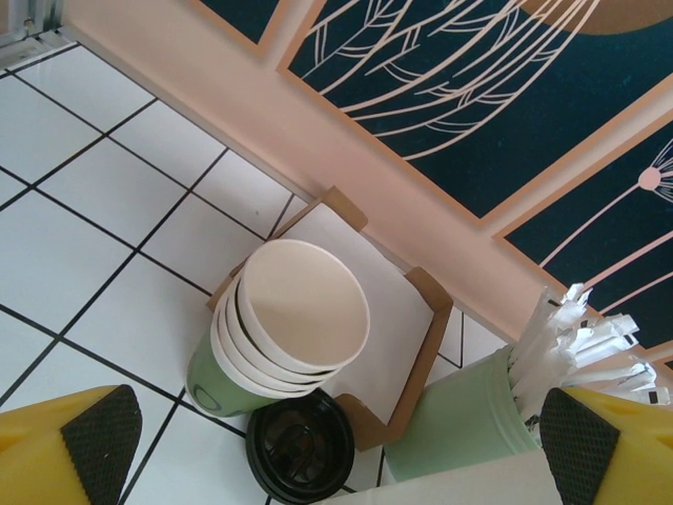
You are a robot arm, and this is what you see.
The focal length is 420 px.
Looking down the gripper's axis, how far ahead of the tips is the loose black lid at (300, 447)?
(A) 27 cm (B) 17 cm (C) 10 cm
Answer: B
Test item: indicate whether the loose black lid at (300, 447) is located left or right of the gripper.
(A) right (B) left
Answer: B
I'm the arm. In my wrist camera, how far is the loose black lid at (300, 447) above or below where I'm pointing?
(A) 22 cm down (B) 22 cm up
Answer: A
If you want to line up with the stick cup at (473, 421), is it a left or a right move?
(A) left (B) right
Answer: B
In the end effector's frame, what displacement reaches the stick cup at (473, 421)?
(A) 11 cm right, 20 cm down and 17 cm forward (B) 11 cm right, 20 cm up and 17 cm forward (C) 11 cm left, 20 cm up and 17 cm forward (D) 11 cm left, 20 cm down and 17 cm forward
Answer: A
